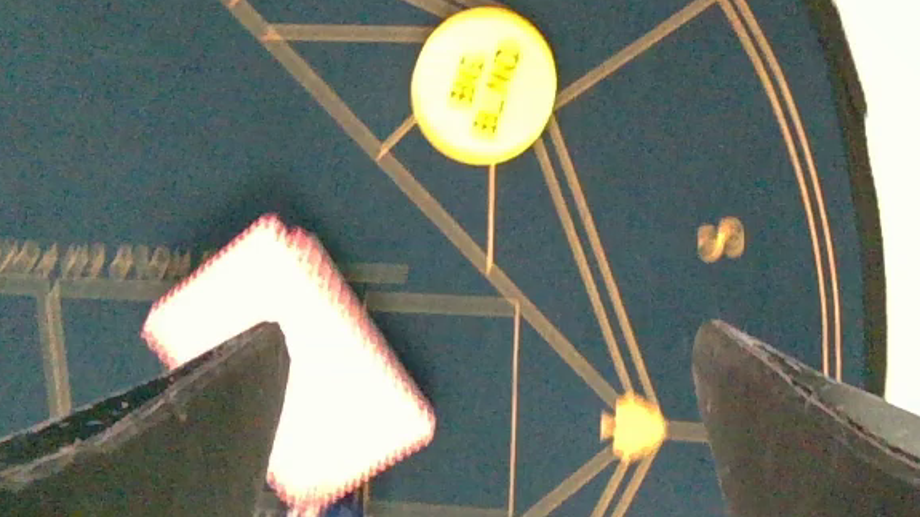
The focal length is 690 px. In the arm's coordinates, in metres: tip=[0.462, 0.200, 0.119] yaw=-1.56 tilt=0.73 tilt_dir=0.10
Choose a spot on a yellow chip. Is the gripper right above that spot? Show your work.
Yellow chip: pixel (482, 82)
Spot straight below the gripper: (514, 255)
Offset right in the picture: about -0.010 m
Offset up in the picture: about 0.062 m
Picture right, in the arm's axes = (cos(yaw), sin(yaw)) = (cos(-1.56), sin(-1.56)) = (0.011, -1.000)
Picture up, in the arm's axes = (-sin(yaw), cos(yaw)) = (1.000, 0.011)
Move = offset right * picture right + offset up * picture up = -0.010 * (0.011, -1.000) + 0.062 * (1.000, 0.011) = (0.062, 0.011) m
Target = tip + move = (0.462, 0.200) + (0.062, 0.011) = (0.524, 0.211) m
Distance to move = sqrt(0.062^2 + 0.011^2) = 0.063 m
Lined up (within 0.02 m)? 0.063 >= 0.02, so no
